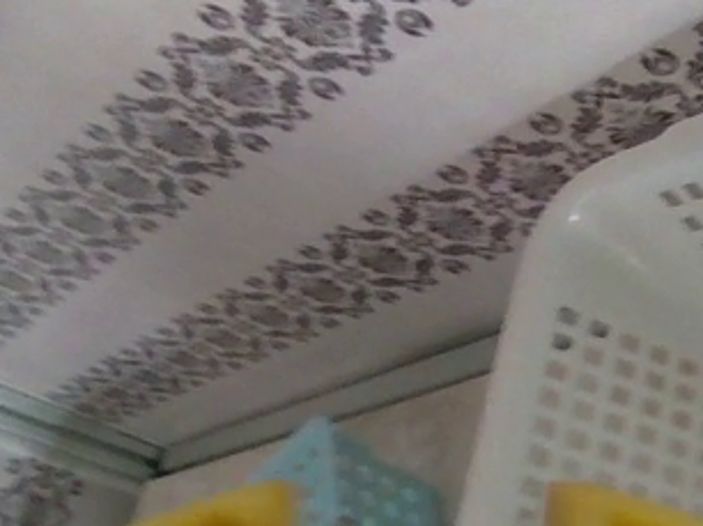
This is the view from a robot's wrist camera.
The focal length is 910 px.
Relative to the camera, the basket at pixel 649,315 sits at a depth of 33.0 centimeters.
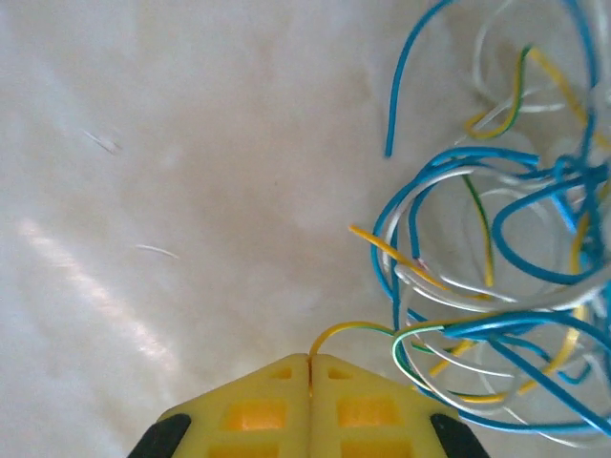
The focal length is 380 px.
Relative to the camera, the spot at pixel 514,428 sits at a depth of 11.5 centimeters.
